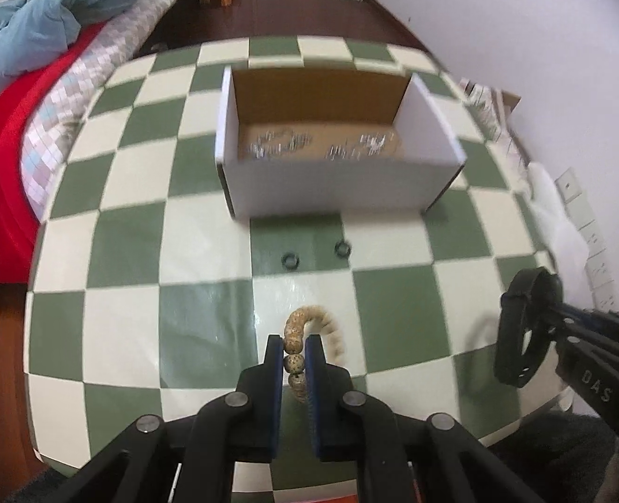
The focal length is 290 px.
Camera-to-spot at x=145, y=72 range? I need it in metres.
Estimated at 0.324 m.
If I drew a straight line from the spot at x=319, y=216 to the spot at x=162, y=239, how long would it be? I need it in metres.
My estimate is 0.135 m.
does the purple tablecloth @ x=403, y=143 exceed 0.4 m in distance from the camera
No purple tablecloth in view, so I can't say.
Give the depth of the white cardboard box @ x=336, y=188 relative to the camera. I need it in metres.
Depth: 0.214 m.
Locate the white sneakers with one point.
I can't spot any white sneakers.
